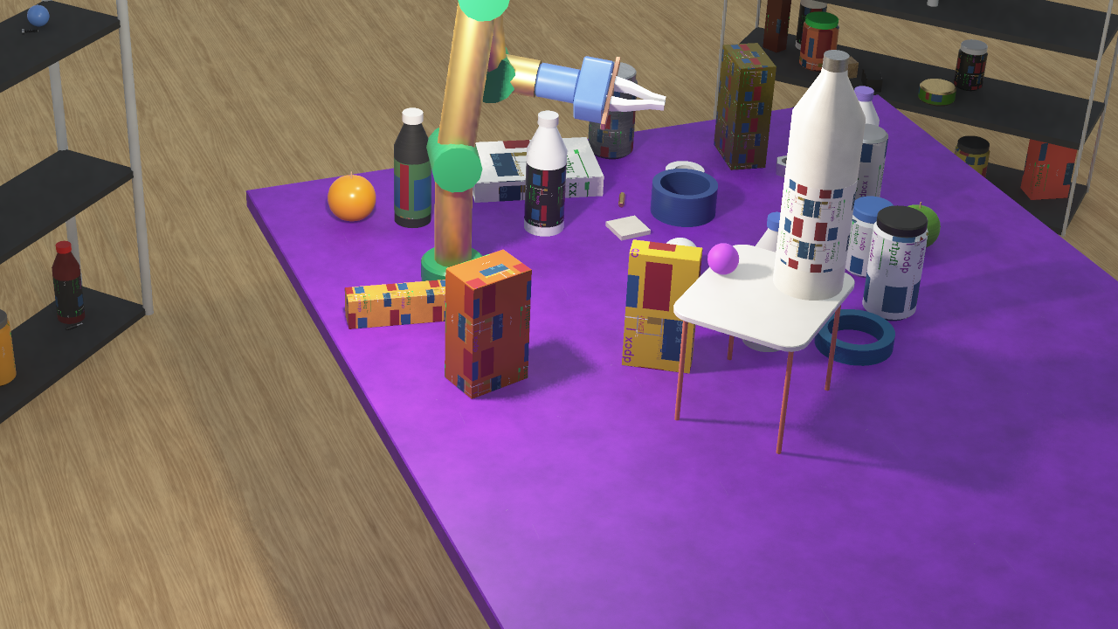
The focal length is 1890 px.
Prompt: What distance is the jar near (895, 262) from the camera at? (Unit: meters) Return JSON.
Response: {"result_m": 2.58}

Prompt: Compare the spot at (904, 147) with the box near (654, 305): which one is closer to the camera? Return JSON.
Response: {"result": "box near (654, 305)"}

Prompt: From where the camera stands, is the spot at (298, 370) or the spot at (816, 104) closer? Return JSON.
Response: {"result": "spot at (816, 104)"}

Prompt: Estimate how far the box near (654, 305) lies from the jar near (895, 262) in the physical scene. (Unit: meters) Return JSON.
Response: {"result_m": 0.36}

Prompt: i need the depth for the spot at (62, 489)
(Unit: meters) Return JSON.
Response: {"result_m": 3.39}

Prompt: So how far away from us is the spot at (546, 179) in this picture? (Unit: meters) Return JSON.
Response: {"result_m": 2.75}

